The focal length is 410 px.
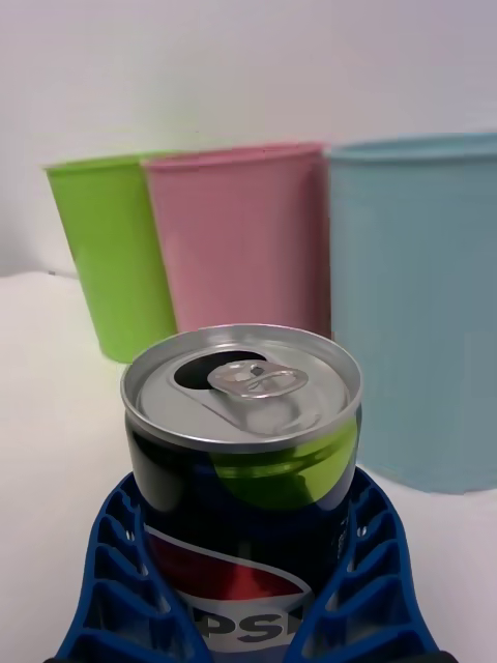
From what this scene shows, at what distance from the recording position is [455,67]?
30.8 cm

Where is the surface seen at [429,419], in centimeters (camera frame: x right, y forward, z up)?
(12.0, 26.4, -5.5)

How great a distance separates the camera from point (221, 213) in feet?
0.99

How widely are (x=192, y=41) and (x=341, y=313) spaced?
1.158 feet

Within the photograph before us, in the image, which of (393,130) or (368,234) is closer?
(368,234)

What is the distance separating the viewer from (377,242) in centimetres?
23.1

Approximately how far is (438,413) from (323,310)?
0.467 ft

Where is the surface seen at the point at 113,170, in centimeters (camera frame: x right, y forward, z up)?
(-12.3, 38.0, 15.4)

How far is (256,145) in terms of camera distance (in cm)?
43.3

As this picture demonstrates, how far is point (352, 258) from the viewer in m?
0.25

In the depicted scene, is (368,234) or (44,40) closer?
(368,234)

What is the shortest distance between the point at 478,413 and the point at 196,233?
233 mm

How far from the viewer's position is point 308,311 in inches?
14.01

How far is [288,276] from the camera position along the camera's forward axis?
0.33 meters

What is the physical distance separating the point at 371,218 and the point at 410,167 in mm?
35

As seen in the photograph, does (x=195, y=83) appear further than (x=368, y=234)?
Yes

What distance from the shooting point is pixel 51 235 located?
780 mm

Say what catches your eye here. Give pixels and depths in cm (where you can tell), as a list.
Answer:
- can [245,456]
- pink bin [243,248]: 31.3 cm
- light blue bin [418,310]: 23.3 cm
